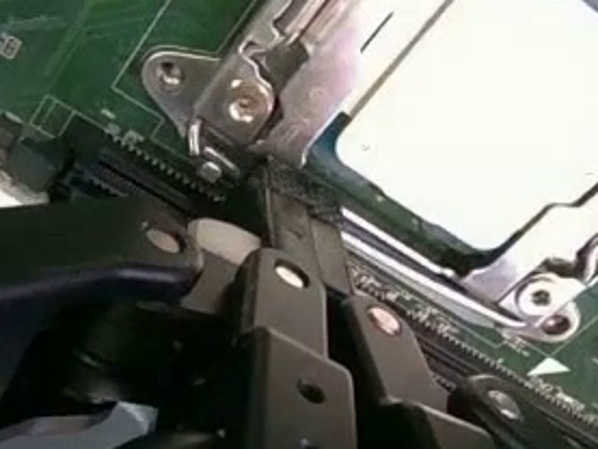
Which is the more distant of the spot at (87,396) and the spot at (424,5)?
The spot at (424,5)
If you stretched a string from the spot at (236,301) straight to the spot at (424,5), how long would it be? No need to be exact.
About 56 millimeters
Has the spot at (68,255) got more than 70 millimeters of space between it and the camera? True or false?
True
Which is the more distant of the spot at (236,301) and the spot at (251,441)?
The spot at (236,301)
